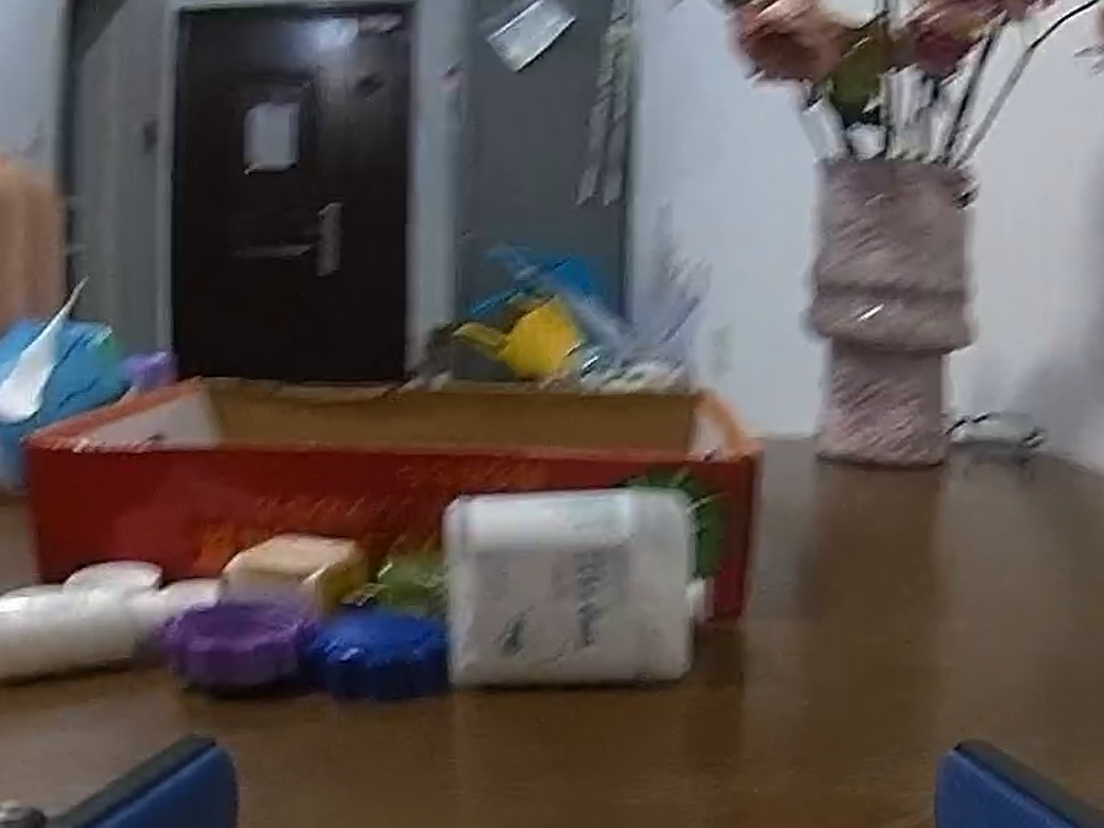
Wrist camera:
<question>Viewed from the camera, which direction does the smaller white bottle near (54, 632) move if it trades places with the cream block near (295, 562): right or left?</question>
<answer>Right.</answer>
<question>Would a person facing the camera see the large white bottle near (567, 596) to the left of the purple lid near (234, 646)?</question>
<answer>Yes.</answer>
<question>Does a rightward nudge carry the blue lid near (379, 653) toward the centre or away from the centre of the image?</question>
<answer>Toward the centre.</answer>
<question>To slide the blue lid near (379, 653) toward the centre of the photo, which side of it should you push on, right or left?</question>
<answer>Left.</answer>
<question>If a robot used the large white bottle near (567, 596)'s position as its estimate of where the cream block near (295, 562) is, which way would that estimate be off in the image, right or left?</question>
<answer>Right.</answer>
